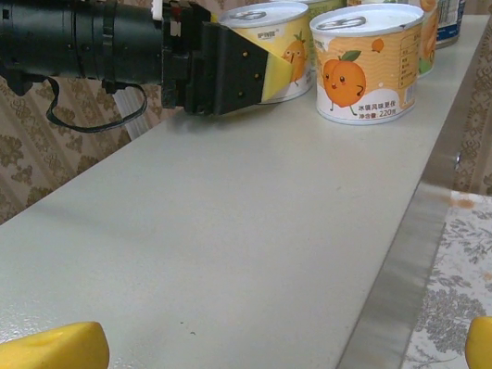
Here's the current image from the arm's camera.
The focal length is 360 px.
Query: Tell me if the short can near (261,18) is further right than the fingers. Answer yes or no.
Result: no
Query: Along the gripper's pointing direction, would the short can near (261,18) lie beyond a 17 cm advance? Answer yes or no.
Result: yes
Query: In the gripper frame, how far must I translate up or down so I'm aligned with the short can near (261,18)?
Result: up: 8.1 cm
